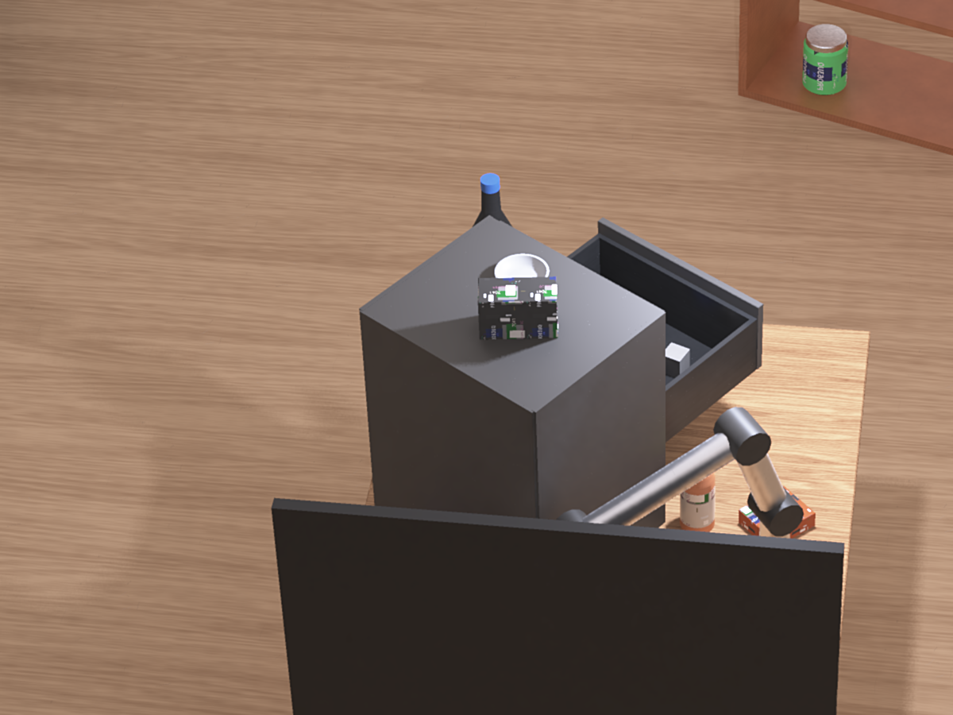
Work out how much farther the surface at (79, 582) lies from the camera than the box located at (518, 307) does. (Unit: centimetres) Digits only.
116

Work out how much farther the surface at (853, 25) lies from the camera than the surface at (688, 496) does. (Unit: centimetres) Digits only.
203

I'd like the distance from the camera to the block located at (677, 360). (Unit: centimetres) Digits only.
523

I need to know if the surface at (85, 553) is closer than 280cm to the camera.
no

What distance is the bowl located at (522, 267) from the camera at in centimetres? Digits only.
503

i need the depth for the surface at (877, 280)
(Unit: centimetres) Digits only.
657

Let me check the distance from the surface at (853, 25) to the surface at (877, 280). (Unit: centimetres) Digits only.
83

Tell me if the surface at (460, 257) is nearer to the camera than 700cm.
yes

